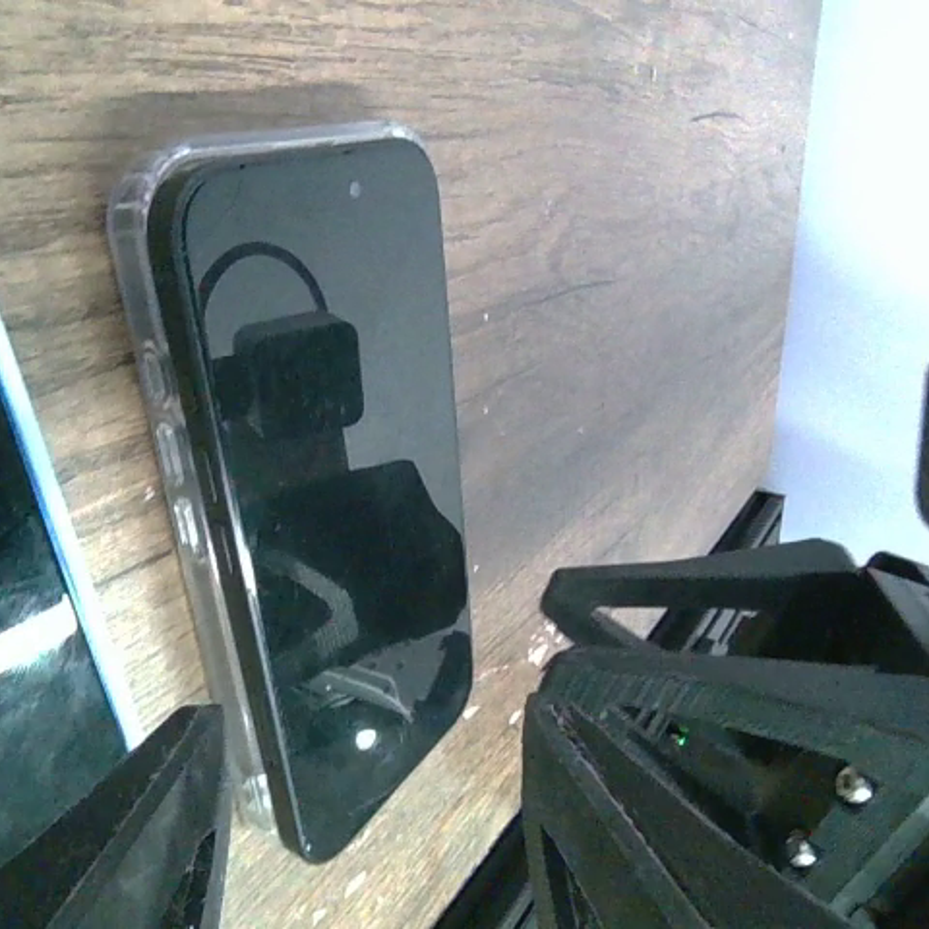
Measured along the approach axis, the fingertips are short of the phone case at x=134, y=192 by 0.057 m.
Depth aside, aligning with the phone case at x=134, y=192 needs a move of 0.039 m to the left and 0.061 m up.
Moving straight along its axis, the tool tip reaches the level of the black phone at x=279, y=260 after 0.061 m.
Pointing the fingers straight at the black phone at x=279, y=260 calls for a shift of 0.016 m to the left and 0.050 m up.
